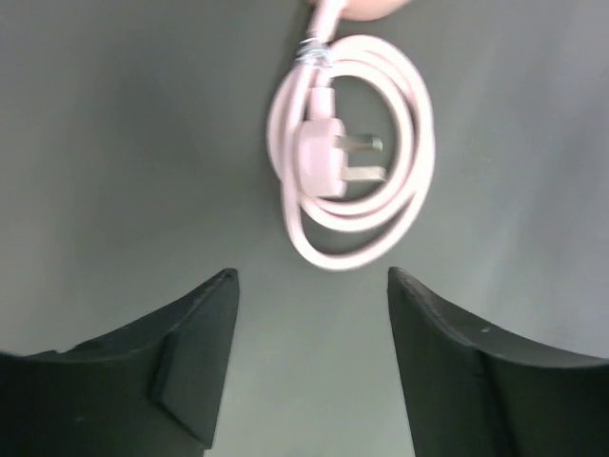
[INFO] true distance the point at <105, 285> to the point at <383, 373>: 17.3 cm.
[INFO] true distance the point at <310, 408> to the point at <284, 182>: 13.9 cm.
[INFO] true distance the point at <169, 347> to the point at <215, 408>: 4.8 cm.
